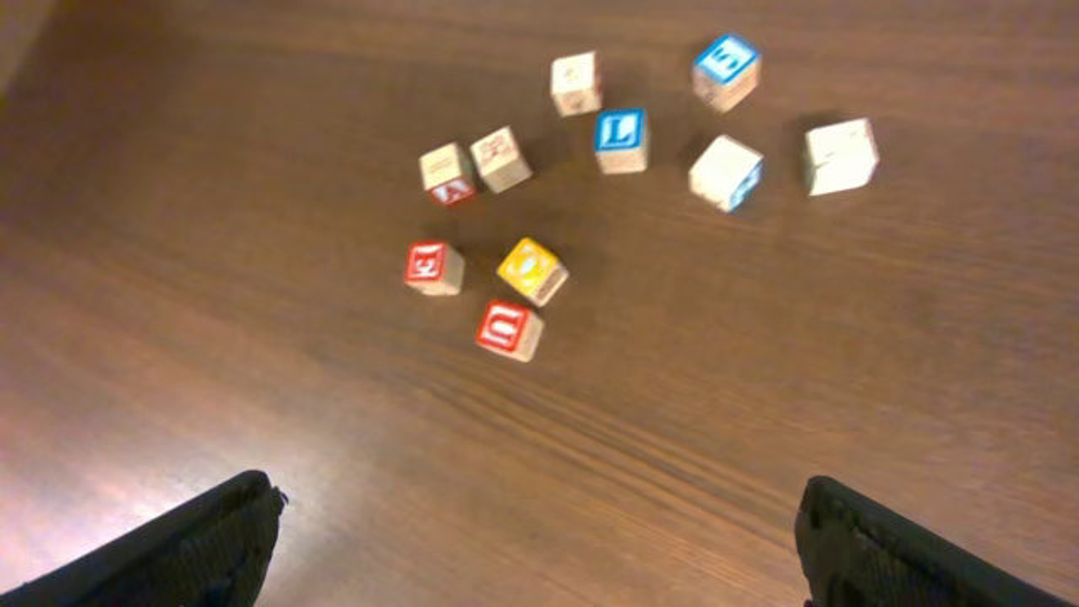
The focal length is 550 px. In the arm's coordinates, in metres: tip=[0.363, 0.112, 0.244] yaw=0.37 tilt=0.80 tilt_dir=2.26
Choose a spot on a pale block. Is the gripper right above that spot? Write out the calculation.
Pale block: pixel (729, 167)
Where the gripper would land: (667, 491)
Offset right in the image ≈ 0.052 m
Offset up in the image ≈ 0.190 m
Image right, in the arm's axes = (cos(yaw), sin(yaw)) = (cos(0.37), sin(0.37)) = (0.932, 0.362)
Image up, in the arm's axes = (-sin(yaw), cos(yaw)) = (-0.362, 0.932)
Move = offset right * image right + offset up * image up = 0.052 * (0.932, 0.362) + 0.190 * (-0.362, 0.932) = (-0.020, 0.196) m
Goal = tip + move = (0.363, 0.112) + (-0.020, 0.196) = (0.343, 0.308) m
Length of the move = sqrt((-0.020)^2 + 0.196^2) = 0.197 m
Lined up (within 0.02 m)? 0.197 >= 0.02, so no
